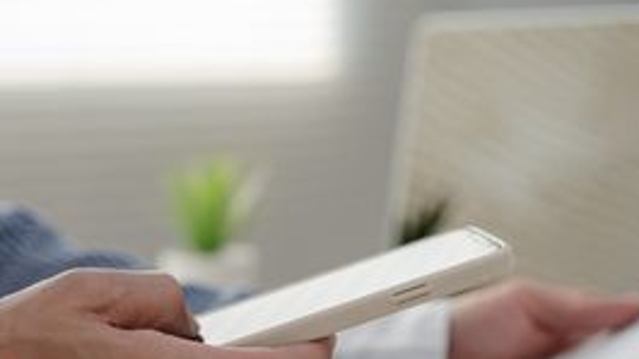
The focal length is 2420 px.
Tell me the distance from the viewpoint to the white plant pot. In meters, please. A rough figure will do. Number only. 1.8
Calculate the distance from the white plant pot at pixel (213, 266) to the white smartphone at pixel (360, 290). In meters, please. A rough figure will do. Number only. 1.0
